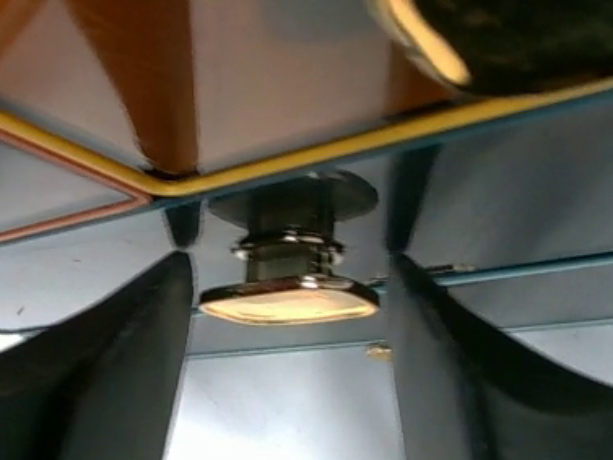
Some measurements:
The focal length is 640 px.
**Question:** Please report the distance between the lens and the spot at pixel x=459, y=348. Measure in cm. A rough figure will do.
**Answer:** Approximately 9 cm

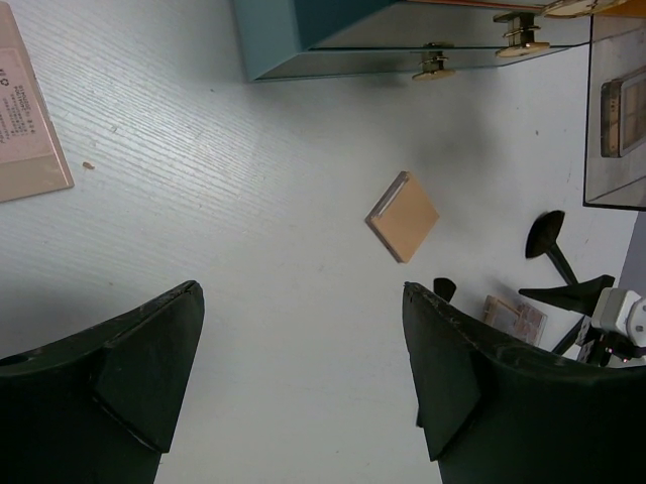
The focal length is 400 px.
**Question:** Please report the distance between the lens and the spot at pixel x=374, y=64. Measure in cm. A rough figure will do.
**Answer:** Approximately 32 cm

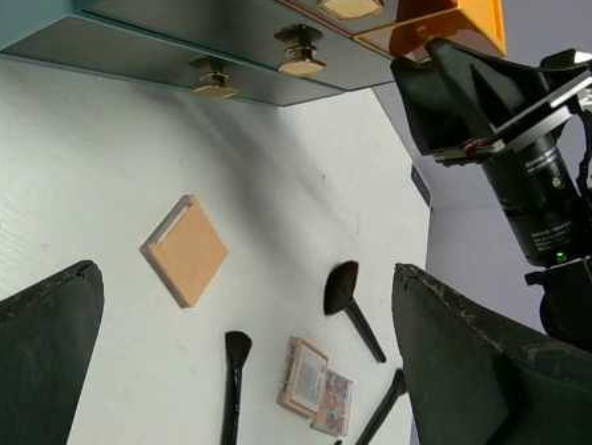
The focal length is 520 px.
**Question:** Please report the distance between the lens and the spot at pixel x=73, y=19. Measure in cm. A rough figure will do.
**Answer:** Approximately 26 cm

